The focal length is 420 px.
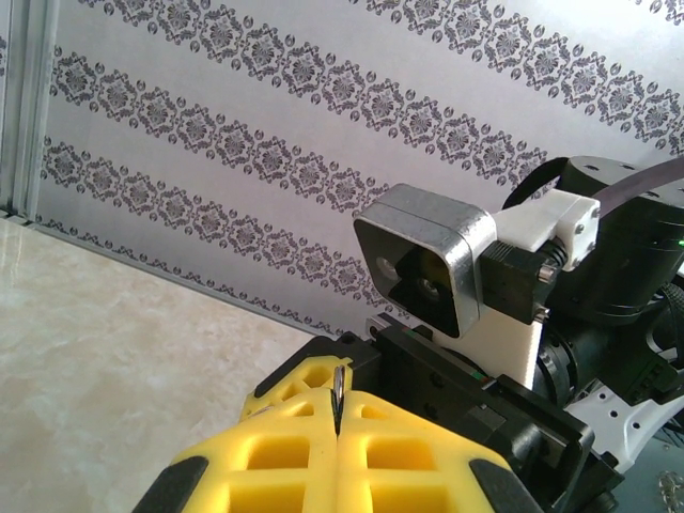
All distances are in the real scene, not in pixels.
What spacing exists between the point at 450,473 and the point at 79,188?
74.9 cm

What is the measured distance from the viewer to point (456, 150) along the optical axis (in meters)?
0.609

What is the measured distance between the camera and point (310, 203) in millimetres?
653

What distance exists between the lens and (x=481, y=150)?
60.8 centimetres

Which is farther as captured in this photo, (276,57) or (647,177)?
(276,57)

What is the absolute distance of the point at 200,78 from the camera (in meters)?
0.588

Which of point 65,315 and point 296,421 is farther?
point 65,315

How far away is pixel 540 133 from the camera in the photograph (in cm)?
59.4

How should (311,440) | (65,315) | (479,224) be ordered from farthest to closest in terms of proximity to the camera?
1. (65,315)
2. (479,224)
3. (311,440)

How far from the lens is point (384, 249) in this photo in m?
0.144

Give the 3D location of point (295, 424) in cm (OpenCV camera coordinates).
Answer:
(-0.7, 2.9, 7.5)

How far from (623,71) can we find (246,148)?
1.739ft

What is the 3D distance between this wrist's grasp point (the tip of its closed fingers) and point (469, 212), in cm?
7.2

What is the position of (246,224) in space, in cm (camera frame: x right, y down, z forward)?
(-14.1, -5.6, 67.3)

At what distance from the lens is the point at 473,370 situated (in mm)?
160

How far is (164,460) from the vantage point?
1.251ft

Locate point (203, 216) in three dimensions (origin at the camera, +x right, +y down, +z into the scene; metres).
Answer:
(-0.209, -0.070, 0.671)

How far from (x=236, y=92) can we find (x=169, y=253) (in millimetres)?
287

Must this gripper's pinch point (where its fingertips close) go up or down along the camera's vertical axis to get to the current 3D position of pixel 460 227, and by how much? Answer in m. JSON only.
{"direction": "up", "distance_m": 0.044}

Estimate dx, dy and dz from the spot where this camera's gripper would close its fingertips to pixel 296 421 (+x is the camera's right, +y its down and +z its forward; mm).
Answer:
(-8, -5, -18)

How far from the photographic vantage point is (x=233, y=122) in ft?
2.000

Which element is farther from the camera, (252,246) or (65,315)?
(252,246)

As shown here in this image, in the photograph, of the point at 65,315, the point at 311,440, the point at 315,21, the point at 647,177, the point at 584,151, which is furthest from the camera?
the point at 584,151

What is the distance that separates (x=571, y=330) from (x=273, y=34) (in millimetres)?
531

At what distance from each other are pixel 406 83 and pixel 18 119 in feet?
1.827

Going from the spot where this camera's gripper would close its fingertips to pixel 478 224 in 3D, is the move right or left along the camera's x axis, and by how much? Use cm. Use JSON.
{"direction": "right", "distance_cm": 4.2}

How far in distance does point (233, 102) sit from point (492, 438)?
0.579 metres
